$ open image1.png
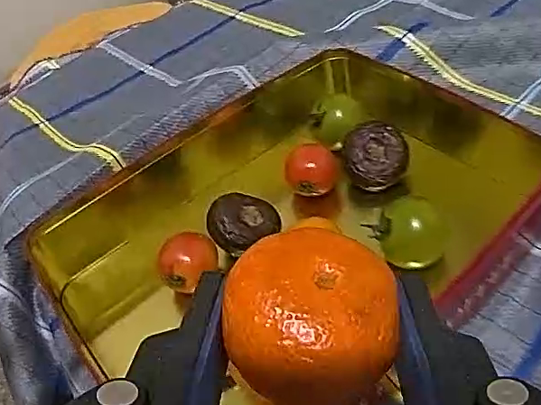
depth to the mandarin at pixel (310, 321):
3.9 inches
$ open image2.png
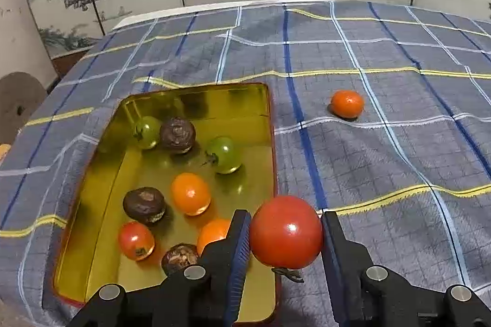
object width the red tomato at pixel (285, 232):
1.1 inches
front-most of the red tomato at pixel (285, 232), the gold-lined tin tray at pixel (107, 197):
The red tomato
